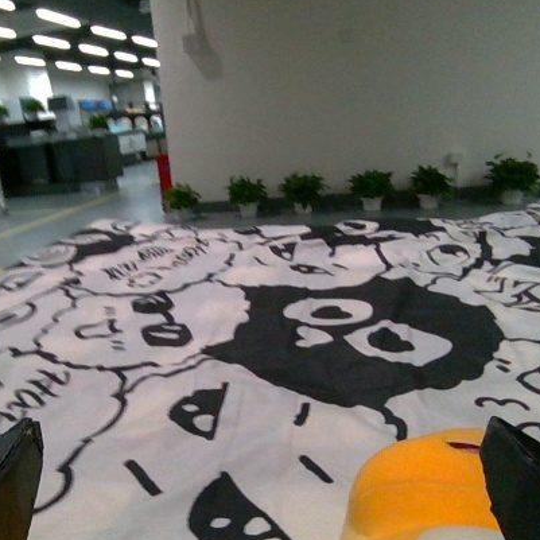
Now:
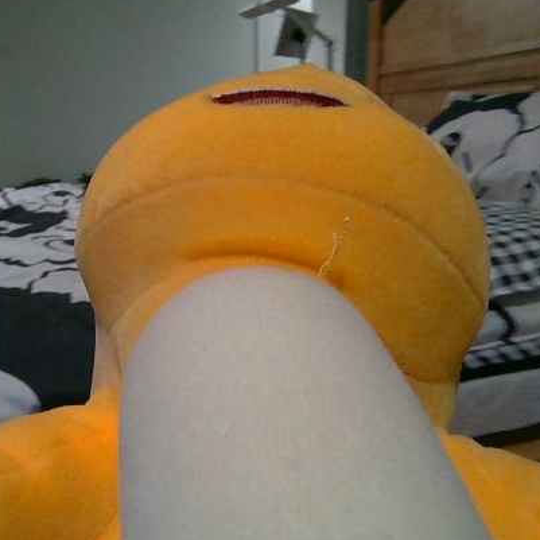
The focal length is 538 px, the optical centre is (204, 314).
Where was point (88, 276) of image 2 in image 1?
moved
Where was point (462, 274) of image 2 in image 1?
moved
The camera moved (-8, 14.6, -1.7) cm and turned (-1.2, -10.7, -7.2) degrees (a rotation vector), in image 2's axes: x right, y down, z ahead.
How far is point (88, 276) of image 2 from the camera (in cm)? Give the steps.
Match in image 1: it moved, so can't triangulate
Depth ≈ 12.2 cm
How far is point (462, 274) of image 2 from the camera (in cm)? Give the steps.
Match in image 1: it moved, so can't triangulate
Depth ≈ 11.2 cm
